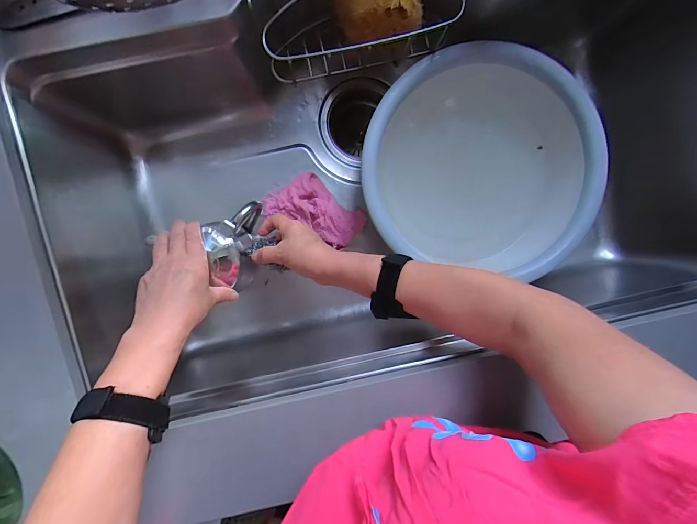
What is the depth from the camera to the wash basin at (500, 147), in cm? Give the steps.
Edges: (361, 161), (608, 161)
Real span across the line of sight ≈ 37.3 cm
Span in the image = 608 − 361 = 247 px
Focal length ≈ 350 px
Distance = focal length × real span ÷ span in the image = 350 × 37.3 ÷ 247 = 52.9 cm
